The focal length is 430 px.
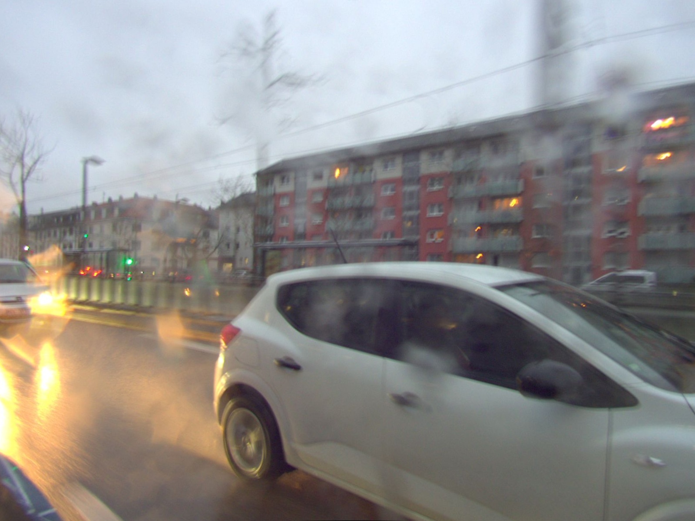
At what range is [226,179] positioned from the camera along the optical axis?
27421 mm

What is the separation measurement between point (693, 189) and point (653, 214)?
305cm

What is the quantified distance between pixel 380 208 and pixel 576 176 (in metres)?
20.0

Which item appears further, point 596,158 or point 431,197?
point 431,197

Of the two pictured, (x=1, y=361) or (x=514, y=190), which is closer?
(x=1, y=361)

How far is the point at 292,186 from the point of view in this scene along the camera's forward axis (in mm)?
56485

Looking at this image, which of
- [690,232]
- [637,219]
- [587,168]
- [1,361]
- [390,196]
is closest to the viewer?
[1,361]

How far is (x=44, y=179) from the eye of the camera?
19095 millimetres

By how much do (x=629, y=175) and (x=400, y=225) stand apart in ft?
69.8

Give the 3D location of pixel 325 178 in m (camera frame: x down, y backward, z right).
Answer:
(-9.81, -53.28, -2.67)

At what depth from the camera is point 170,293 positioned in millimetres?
10813

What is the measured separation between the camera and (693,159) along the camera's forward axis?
105 feet

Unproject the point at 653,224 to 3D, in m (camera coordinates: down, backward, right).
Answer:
(-2.85, -34.55, 24.75)

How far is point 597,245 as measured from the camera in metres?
35.9

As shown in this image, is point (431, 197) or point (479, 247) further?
point (431, 197)

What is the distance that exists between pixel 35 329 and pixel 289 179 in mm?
47941

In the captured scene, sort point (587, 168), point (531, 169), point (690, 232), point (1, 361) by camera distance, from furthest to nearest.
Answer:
1. point (531, 169)
2. point (587, 168)
3. point (690, 232)
4. point (1, 361)

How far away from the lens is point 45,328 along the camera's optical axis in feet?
33.7

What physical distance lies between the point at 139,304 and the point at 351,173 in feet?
137

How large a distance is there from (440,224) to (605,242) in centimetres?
1480

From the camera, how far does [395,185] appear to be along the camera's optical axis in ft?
155

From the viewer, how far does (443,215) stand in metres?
44.0

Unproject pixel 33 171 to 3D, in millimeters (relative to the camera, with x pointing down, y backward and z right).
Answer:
(-3728, -18830, -13455)
